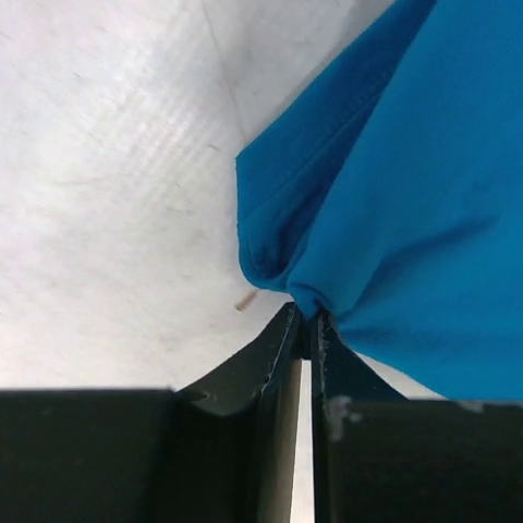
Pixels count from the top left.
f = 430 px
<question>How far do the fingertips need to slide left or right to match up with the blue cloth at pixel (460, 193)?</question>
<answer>right: 5.1 cm</answer>
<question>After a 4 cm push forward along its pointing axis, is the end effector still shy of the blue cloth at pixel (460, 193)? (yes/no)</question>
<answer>no</answer>
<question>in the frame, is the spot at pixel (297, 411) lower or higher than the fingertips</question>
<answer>lower</answer>
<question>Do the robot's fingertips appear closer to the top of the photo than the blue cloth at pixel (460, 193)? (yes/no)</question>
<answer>no</answer>
